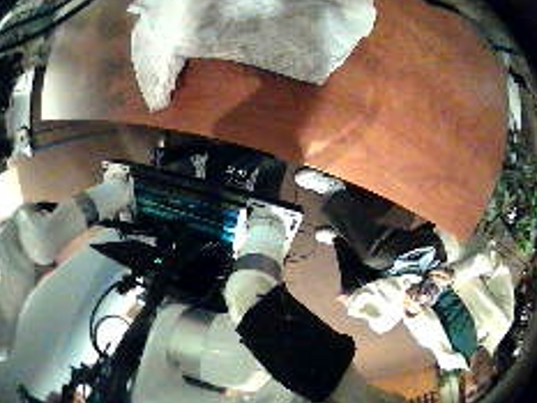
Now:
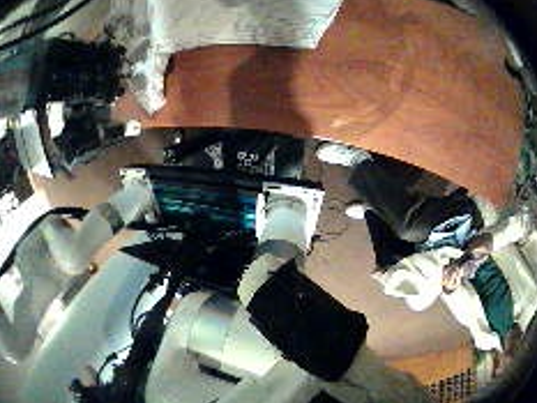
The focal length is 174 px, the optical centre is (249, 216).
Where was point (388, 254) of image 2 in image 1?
[353, 278]
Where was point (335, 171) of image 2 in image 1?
[309, 196]
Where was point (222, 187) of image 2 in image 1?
[205, 197]
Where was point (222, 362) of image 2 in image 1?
[202, 371]
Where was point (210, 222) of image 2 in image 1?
[189, 230]
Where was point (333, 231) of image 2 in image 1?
[301, 253]
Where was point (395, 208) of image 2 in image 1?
[362, 236]
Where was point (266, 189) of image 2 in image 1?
[249, 206]
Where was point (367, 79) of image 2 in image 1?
[360, 121]
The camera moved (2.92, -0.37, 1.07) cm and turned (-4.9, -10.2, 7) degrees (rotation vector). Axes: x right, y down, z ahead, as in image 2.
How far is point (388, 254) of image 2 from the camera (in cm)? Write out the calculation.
Same point in image 1: (353, 278)
Lens distortion: too large to triangulate
Estimated depth ≈ 56.6 cm
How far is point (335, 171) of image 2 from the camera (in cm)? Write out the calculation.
Same point in image 1: (309, 196)
Lens distortion: too large to triangulate
Estimated depth ≈ 94.1 cm
